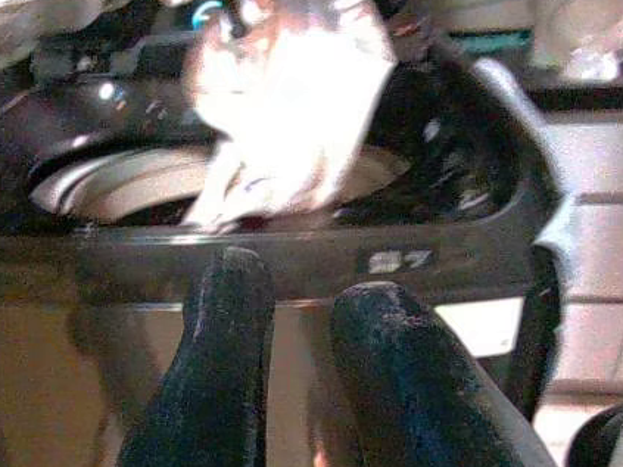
I'm trying to figure out how much farther back the drum seen at (133,184) is than point (293,143). Any idea? Round it. Write numbers in words. -> forty centimetres
I'm trying to figure out how much farther back point (476,199) is than point (268,323). Any idea? Round it. Write numbers in words. -> thirty-four centimetres
Estimate the distance that separates the drum seen at (133,184) and point (380,49). Round it. Write numbers in words. -> fifty-two centimetres
Which of these two is further from the camera: point (528,377), point (112,137)? -> point (112,137)
